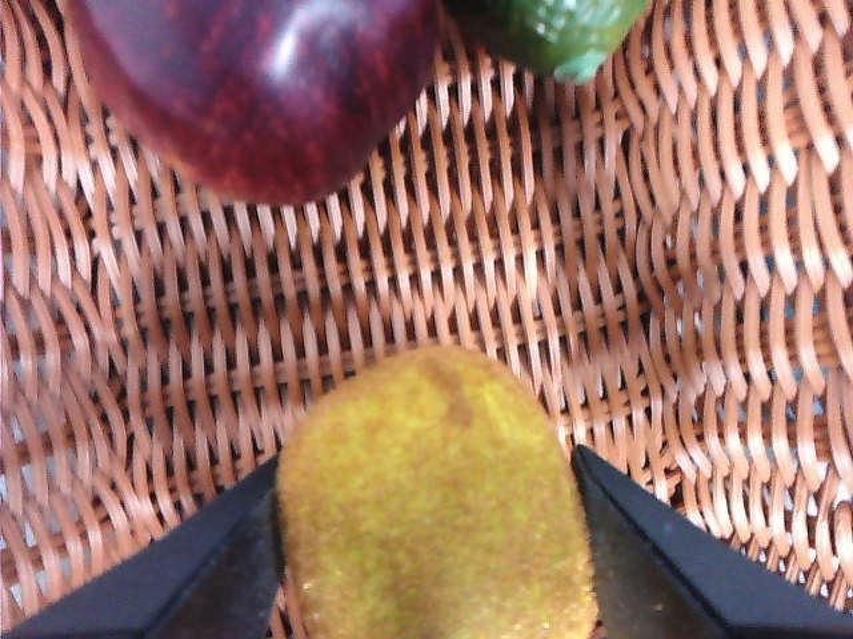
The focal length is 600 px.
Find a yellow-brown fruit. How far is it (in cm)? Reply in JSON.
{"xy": [432, 493], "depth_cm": 9.7}
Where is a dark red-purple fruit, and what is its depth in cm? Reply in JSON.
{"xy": [252, 93], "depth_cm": 9.4}
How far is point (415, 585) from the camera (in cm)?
9.5
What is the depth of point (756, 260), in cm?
12.0
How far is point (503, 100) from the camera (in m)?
0.147
